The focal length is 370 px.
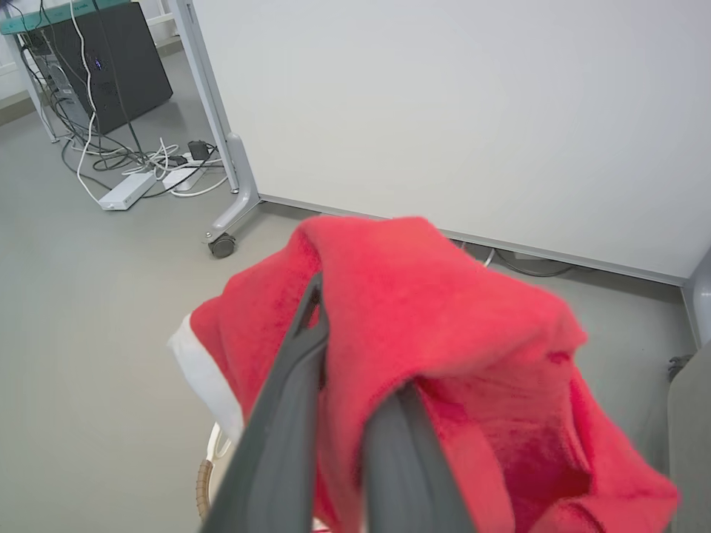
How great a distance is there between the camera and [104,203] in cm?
108.2

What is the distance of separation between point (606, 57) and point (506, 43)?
0.431 feet

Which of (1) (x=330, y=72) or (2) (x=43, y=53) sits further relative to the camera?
(2) (x=43, y=53)

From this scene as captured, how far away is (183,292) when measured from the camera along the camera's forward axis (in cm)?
81.8

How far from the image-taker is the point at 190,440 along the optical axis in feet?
1.875

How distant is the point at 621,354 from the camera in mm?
632

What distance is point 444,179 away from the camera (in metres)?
0.707

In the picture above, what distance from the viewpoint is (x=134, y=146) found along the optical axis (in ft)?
4.790

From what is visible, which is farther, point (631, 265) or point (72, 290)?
point (72, 290)

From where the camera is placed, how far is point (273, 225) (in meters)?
0.983

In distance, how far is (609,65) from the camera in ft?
1.591

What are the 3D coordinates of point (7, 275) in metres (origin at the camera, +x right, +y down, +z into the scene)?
(-0.940, 0.026, 0.914)

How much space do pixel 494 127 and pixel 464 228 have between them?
0.714 ft

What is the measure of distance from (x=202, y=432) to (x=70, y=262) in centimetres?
68.6

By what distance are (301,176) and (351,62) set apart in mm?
299

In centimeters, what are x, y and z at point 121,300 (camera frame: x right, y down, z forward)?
(-53.9, 7.9, 81.0)

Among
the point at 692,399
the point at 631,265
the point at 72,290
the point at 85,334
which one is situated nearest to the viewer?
the point at 692,399
